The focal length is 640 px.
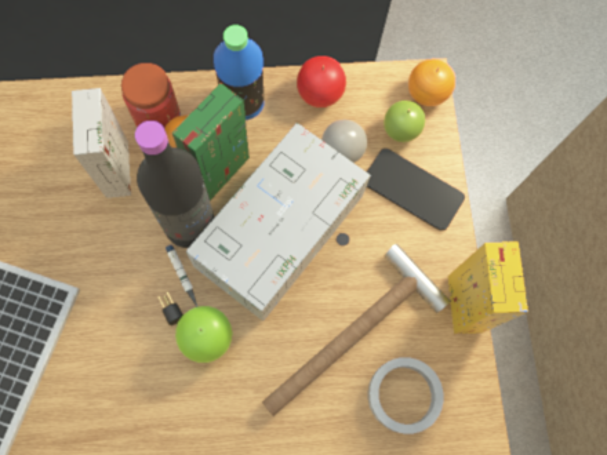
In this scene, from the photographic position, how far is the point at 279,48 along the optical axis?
1615 mm

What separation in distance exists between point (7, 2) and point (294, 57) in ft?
2.218

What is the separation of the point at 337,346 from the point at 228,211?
0.770 feet

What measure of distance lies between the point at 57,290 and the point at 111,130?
0.235 metres

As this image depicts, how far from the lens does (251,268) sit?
835 mm

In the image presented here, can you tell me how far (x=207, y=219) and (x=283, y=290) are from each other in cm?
14.1

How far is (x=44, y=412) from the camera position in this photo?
33.66 inches

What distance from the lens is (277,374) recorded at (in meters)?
0.882

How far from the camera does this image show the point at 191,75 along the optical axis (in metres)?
1.014

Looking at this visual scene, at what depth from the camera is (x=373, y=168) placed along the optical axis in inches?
38.13

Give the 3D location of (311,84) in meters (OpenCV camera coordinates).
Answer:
(0.011, -0.210, 0.946)

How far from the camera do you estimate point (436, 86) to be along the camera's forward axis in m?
0.955

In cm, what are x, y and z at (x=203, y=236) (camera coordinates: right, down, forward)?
(-13.2, 1.2, 84.6)

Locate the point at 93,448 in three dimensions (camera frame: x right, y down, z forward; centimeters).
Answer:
(-27.8, 29.3, 84.4)

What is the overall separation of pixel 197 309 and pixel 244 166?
0.242 meters

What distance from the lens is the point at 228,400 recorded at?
2.850ft

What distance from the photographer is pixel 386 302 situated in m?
0.891
